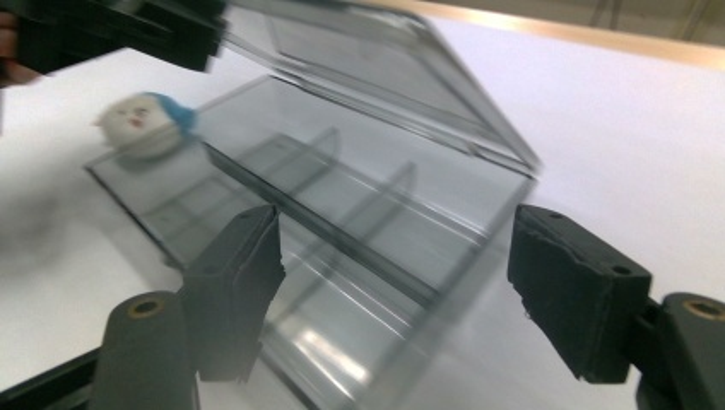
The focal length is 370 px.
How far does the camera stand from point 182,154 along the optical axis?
26.7 centimetres

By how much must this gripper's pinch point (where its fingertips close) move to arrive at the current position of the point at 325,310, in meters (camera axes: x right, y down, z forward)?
(-0.025, 0.041, 0.055)

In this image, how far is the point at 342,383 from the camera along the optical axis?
0.474 ft

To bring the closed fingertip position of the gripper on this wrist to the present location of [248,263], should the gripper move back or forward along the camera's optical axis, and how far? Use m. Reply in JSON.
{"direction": "back", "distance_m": 0.038}

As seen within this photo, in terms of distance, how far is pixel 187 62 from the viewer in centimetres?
17.8

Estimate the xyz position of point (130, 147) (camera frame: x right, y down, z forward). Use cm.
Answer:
(-15.2, -3.7, 24.4)

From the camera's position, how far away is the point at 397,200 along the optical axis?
0.213 metres

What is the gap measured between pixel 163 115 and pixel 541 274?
0.839ft

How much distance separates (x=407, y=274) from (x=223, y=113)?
216mm

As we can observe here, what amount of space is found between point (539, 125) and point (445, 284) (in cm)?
14.9

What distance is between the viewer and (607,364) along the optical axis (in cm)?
7.0

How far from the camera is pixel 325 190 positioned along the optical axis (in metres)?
0.225

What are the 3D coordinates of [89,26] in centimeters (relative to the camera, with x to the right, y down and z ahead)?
(-11.7, -7.7, 15.8)

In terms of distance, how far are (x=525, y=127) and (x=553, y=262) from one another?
7.91 inches

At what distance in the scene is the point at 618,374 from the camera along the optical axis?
7.0 centimetres

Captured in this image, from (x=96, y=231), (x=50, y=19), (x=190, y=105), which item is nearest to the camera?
(x=50, y=19)

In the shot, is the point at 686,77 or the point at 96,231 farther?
the point at 686,77

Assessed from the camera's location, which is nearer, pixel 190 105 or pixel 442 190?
pixel 442 190

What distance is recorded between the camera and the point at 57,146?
11.51 inches

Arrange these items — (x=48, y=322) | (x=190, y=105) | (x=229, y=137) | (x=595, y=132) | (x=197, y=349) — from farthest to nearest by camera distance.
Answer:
(x=190, y=105) > (x=229, y=137) > (x=595, y=132) > (x=48, y=322) > (x=197, y=349)

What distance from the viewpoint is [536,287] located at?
86mm

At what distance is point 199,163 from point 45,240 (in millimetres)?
98

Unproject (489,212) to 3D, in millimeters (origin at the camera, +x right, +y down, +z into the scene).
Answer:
(69, 4, 201)

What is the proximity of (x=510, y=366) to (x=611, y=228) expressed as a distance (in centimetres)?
9.6

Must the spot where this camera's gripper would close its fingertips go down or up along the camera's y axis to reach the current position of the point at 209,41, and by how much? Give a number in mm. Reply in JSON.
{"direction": "up", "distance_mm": 84}

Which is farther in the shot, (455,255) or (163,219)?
(163,219)

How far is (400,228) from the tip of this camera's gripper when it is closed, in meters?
0.087
